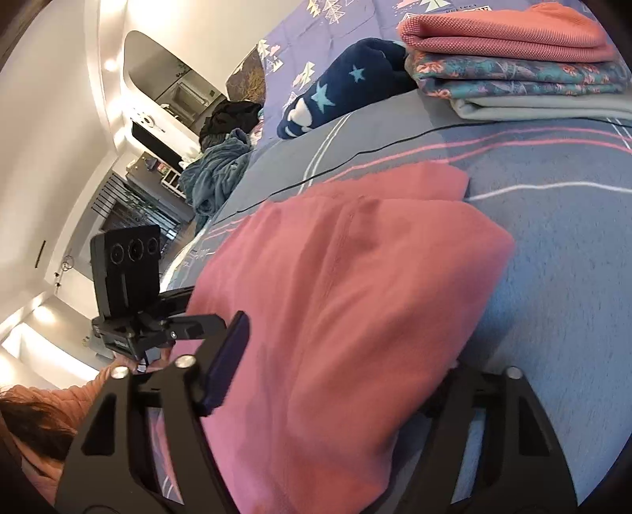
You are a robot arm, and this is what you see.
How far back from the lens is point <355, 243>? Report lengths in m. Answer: 0.131
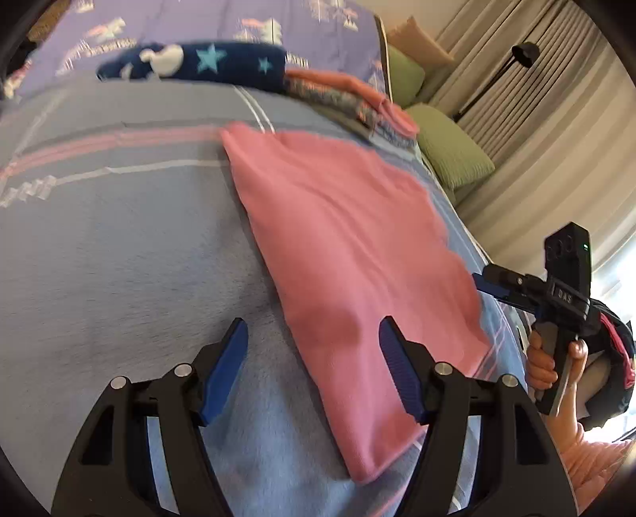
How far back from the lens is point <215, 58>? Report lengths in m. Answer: 0.278
